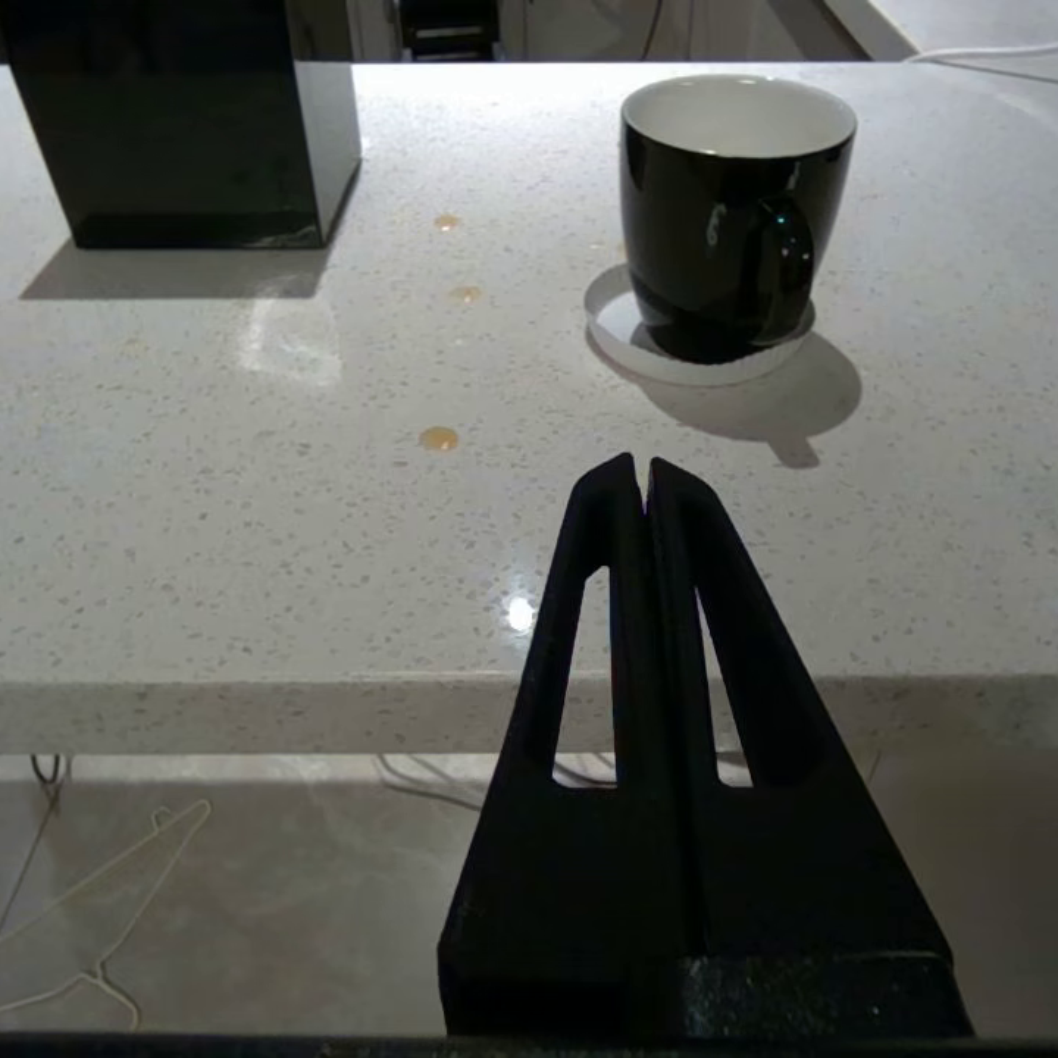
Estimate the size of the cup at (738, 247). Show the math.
Actual size: about 12.0 cm
Edge pixels: (738, 75), (738, 357)
Apparent size = 357 - 75 = 282 px
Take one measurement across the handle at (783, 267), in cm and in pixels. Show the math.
Actual size: about 5.4 cm
Edge pixels: (783, 194), (783, 337)
Apparent size = 337 - 194 = 143 px
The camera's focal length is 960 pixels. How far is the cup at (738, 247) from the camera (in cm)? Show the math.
Depth = focal length * actual size / apparent size = 960 * 12.0 / 282 = 40.9 cm
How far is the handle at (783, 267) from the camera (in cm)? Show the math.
Depth = focal length * actual size / apparent size = 960 * 5.4 / 143 = 36.3 cm
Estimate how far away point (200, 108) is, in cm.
44.5
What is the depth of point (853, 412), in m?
0.387
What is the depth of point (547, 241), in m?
0.503
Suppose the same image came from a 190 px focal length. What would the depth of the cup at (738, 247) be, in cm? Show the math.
Depth = focal length * actual size / apparent size = 190 * 12.0 / 282 = 8.1 cm
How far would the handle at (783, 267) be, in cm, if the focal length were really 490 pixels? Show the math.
Depth = focal length * actual size / apparent size = 490 * 5.4 / 143 = 18.5 cm
